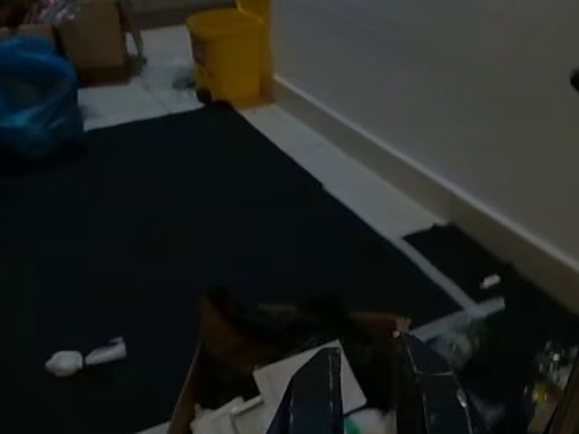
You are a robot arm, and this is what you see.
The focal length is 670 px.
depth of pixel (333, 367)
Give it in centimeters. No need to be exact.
roughly 10 cm
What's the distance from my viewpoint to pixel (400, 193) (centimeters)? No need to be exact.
roughly 129 cm
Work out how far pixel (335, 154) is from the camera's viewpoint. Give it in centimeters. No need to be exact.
roughly 141 cm
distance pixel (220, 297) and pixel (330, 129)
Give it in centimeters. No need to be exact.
roughly 78 cm
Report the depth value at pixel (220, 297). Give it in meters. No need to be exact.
roughly 0.73 m
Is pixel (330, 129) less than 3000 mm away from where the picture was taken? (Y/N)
Y
